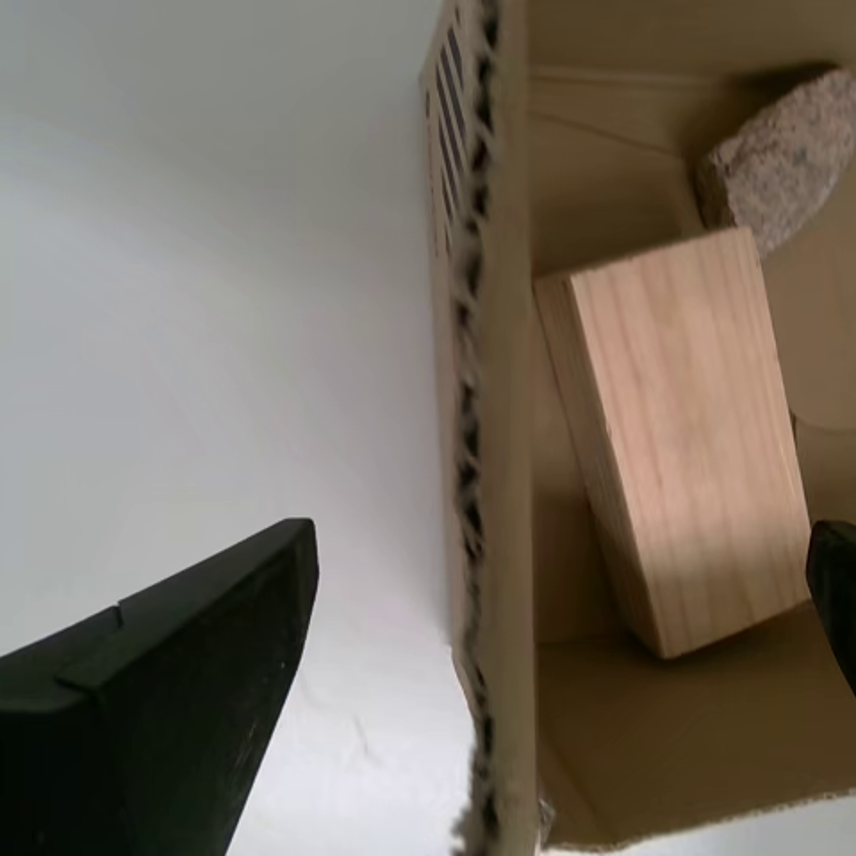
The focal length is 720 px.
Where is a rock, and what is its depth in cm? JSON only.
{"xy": [769, 177], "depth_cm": 22.9}
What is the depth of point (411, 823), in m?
0.250
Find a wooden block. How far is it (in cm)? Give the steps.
Location: (662, 337)
Endpoints: (641, 255), (739, 628)
Span in pixels = √((739 − 641)² + (628 − 255)²) = 386 px
Physical span ≈ 11.7 cm
Depth = focal length × physical span / span in pixels = 720 × 11.7 / 386 = 21.8 cm
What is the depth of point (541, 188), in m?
0.233
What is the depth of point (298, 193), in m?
0.219
